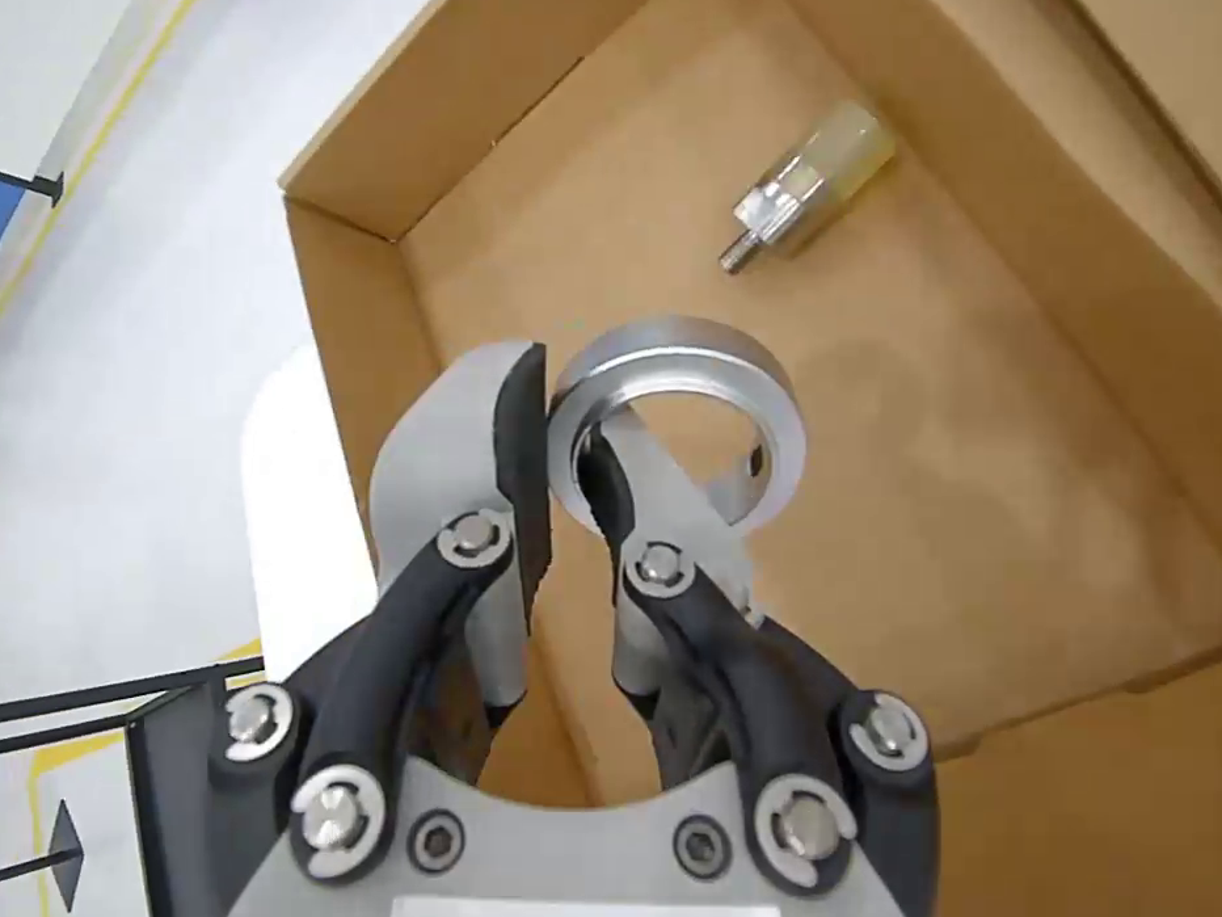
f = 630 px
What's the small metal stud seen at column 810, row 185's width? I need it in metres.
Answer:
0.024 metres.
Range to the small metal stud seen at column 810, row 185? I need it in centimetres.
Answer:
18.5 centimetres.
